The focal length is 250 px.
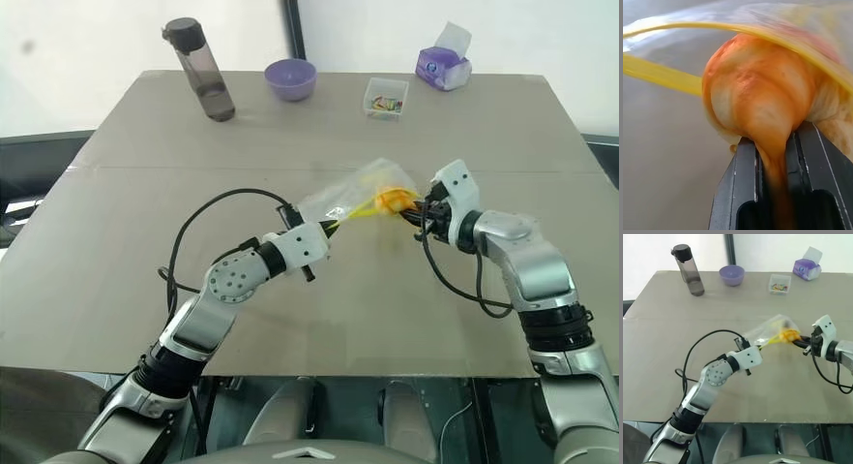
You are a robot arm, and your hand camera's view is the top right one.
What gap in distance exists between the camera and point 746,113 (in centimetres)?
7.1

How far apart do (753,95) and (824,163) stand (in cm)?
2.6

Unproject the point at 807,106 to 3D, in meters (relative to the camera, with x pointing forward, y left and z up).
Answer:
(0.081, -0.022, 0.003)

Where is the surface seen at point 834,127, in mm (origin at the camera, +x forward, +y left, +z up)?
(90, -35, -5)

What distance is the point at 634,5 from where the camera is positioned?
0.268 m

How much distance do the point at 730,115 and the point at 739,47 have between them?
23 millimetres

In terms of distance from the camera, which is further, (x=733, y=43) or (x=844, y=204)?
(x=733, y=43)

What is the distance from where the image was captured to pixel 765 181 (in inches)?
2.68

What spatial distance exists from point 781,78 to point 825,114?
0.026 meters

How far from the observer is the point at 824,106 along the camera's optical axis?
0.088 metres

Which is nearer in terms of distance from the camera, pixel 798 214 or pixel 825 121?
pixel 798 214

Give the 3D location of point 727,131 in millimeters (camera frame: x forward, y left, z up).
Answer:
(83, 3, -5)

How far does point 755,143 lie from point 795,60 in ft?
0.095

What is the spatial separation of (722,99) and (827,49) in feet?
0.138

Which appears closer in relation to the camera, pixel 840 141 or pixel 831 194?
pixel 831 194

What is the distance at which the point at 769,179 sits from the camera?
69 millimetres

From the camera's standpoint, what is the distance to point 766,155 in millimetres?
71

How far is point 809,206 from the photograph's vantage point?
0.061 meters

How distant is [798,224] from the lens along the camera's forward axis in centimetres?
6.4

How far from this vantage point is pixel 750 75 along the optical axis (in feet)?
0.244
